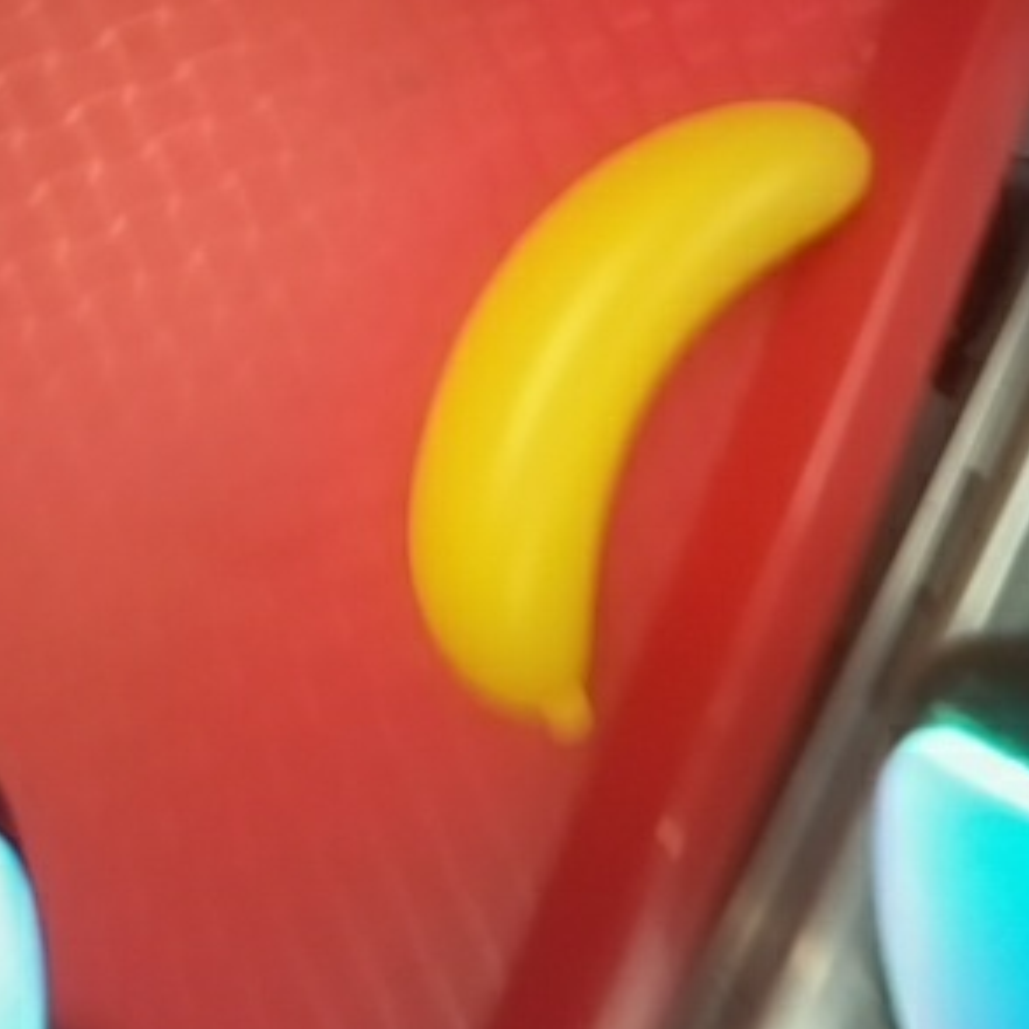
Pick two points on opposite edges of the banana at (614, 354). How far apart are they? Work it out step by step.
Physical size ≈ 8.2 cm
Opposite edges: (454, 666), (743, 103)
Size in pixels = √((743 - 454)² + (666 - 103)²) = 633 px
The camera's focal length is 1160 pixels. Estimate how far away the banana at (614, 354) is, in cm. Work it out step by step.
Distance = focal length × physical size / size in pixels = 1160 × 8.2 / 633 = 15.0 cm
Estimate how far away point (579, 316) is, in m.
0.144
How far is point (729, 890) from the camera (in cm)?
14.9
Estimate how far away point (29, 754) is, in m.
0.157
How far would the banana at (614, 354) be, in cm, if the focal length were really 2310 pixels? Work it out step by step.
Distance = focal length × physical size / size in pixels = 2310 × 8.2 / 633 = 29.9 cm
